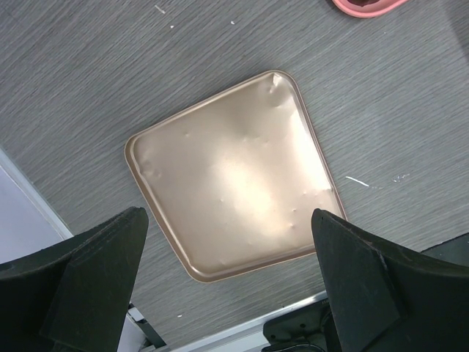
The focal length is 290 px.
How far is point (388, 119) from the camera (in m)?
0.257
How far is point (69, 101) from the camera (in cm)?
29.8
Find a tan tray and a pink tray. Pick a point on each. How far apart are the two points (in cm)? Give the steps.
Tan tray: at (231, 175), depth ≈ 29.6 cm
Pink tray: at (374, 10), depth ≈ 22.4 cm
Gap in the image plane ≈ 17.2 cm
Depth gap = 29.6 - 22.4 = 7.2 cm
Straight-line distance = sqrt(gap in the image plane^2 + depth gap^2) = sqrt(17.2^2 + 7.2^2) = 18.6 cm
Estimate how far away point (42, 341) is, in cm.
7.0
